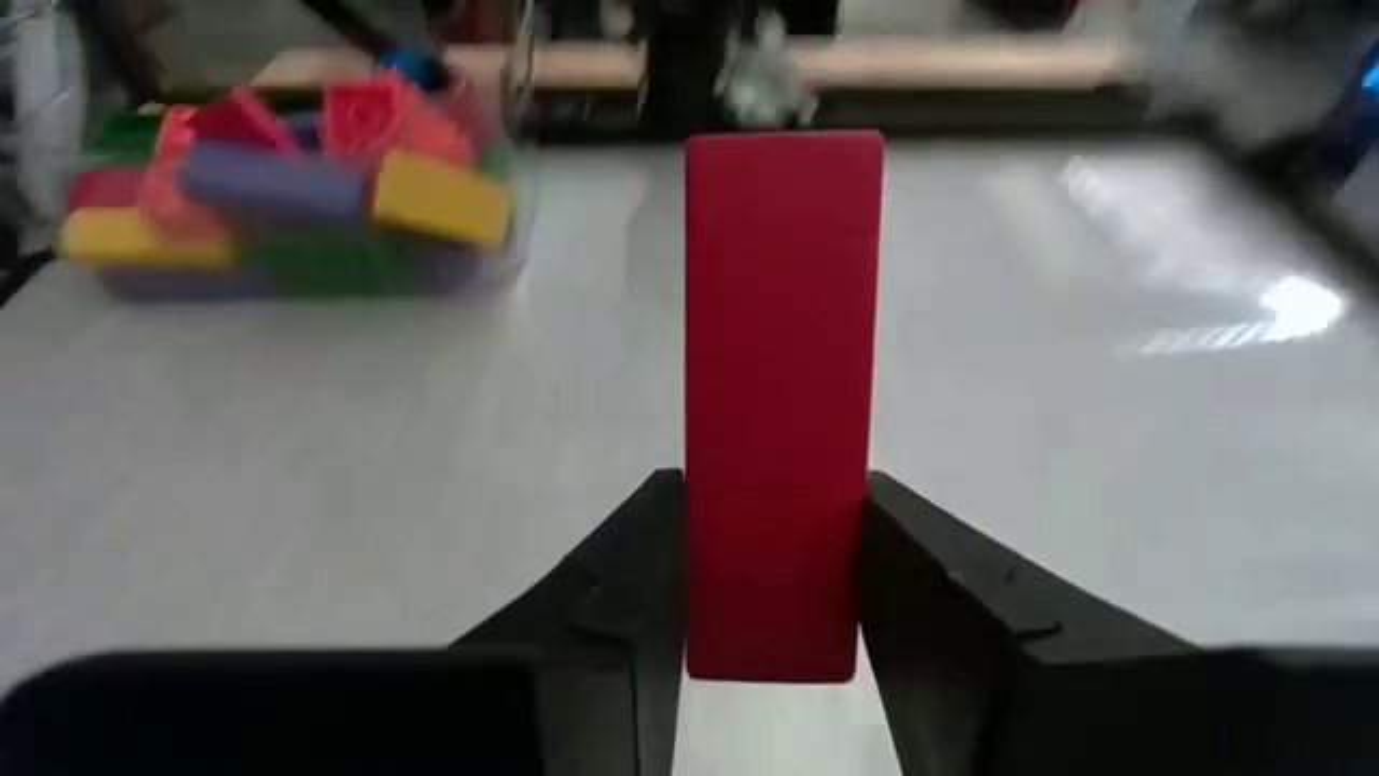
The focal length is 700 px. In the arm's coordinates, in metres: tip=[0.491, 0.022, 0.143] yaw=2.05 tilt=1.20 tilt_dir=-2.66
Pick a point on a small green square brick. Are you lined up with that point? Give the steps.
Small green square brick: at (317, 261)
Where the gripper would land, going straight down: (757, 505)
Gap right in the picture ≈ -0.194 m
Gap up in the picture ≈ 0.225 m
Picture right, in the arm's axes = (cos(yaw), sin(yaw)) = (cos(2.05), sin(2.05)) = (-0.461, 0.887)
Picture up, in the arm's axes = (-sin(yaw), cos(yaw)) = (-0.887, -0.461)
Move = gap right × picture right + gap up × picture up = -0.194 × (-0.461, 0.887) + 0.225 × (-0.887, -0.461) = (-0.110, -0.276) m
New position = tip + move = (0.491, 0.022) + (-0.110, -0.276) = (0.381, -0.254) m
Length of the move = √((-0.110)² + (-0.276)²) = 0.297 m
Lined up (within 0.02 m)? 0.297 ≥ 0.02, so no
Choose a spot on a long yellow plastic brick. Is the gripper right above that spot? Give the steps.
Long yellow plastic brick: at (438, 201)
Where the gripper would land, going straight down: (757, 505)
Gap right in the picture ≈ -0.131 m
Gap up in the picture ≈ 0.235 m
Picture right, in the arm's axes = (cos(yaw), sin(yaw)) = (cos(2.05), sin(2.05)) = (-0.461, 0.887)
Picture up, in the arm's axes = (-sin(yaw), cos(yaw)) = (-0.887, -0.461)
Move = gap right × picture right + gap up × picture up = -0.131 × (-0.461, 0.887) + 0.235 × (-0.887, -0.461) = (-0.148, -0.225) m
New position = tip + move = (0.491, 0.022) + (-0.148, -0.225) = (0.343, -0.203) m
Length of the move = √((-0.148)² + (-0.225)²) = 0.269 m
Lined up (within 0.02 m)? 0.269 ≥ 0.02, so no
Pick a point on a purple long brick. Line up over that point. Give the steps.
Purple long brick: at (255, 182)
Where the gripper would land, going straight down: (757, 505)
Gap right in the picture ≈ -0.206 m
Gap up in the picture ≈ 0.222 m
Picture right, in the arm's axes = (cos(yaw), sin(yaw)) = (cos(2.05), sin(2.05)) = (-0.461, 0.887)
Picture up, in the arm's axes = (-sin(yaw), cos(yaw)) = (-0.887, -0.461)
Move = gap right × picture right + gap up × picture up = -0.206 × (-0.461, 0.887) + 0.222 × (-0.887, -0.461) = (-0.102, -0.285) m
New position = tip + move = (0.491, 0.022) + (-0.102, -0.285) = (0.389, -0.263) m
Length of the move = √((-0.102)² + (-0.285)²) = 0.303 m
Lined up to begin with (within 0.02 m)? 0.303 ≥ 0.02, so no
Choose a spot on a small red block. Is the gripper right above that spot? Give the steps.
Small red block: at (238, 119)
Where the gripper would land, going straight down: (757, 505)
Gap right in the picture ≈ -0.221 m
Gap up in the picture ≈ 0.251 m
Picture right, in the arm's axes = (cos(yaw), sin(yaw)) = (cos(2.05), sin(2.05)) = (-0.461, 0.887)
Picture up, in the arm's axes = (-sin(yaw), cos(yaw)) = (-0.887, -0.461)
Move = gap right × picture right + gap up × picture up = -0.221 × (-0.461, 0.887) + 0.251 × (-0.887, -0.461) = (-0.121, -0.312) m
New position = tip + move = (0.491, 0.022) + (-0.121, -0.312) = (0.370, -0.290) m
Length of the move = √((-0.121)² + (-0.312)²) = 0.335 m
Lined up (within 0.02 m)? 0.335 ≥ 0.02, so no
